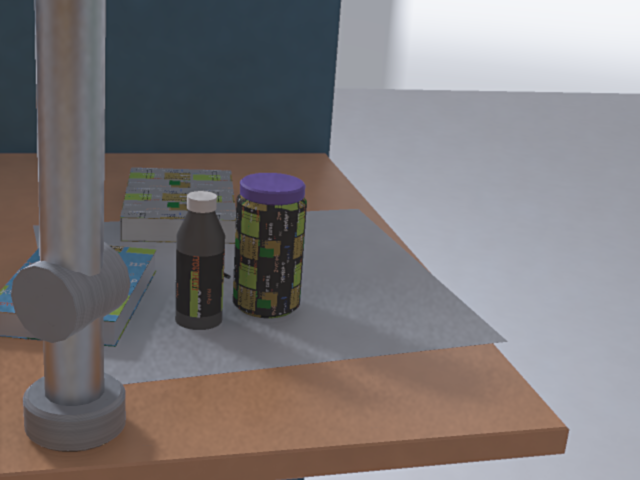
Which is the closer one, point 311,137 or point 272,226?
point 272,226

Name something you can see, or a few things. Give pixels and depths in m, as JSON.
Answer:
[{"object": "bottle", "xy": [200, 264], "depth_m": 0.951}, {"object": "jar", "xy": [269, 244], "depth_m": 0.977}]

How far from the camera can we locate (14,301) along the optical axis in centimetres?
73.1

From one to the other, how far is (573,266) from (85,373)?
2733 mm

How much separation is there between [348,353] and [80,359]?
302 mm

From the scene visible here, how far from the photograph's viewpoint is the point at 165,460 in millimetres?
759

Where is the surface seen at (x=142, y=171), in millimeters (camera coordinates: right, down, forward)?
(-260, -100, 1366)

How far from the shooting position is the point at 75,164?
686 millimetres

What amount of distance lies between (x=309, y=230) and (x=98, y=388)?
0.55 m

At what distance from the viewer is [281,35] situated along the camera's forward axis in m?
1.57

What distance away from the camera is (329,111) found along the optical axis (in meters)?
1.64

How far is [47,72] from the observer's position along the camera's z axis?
66.2cm

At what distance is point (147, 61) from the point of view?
1528mm

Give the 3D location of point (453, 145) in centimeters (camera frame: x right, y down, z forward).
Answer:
(67.3, -47.7, 470.2)

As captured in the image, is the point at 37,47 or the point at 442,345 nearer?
the point at 37,47

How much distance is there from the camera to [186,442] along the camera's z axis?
78.4 cm

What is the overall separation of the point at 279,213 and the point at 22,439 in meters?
0.34

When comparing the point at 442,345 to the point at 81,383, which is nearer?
the point at 81,383
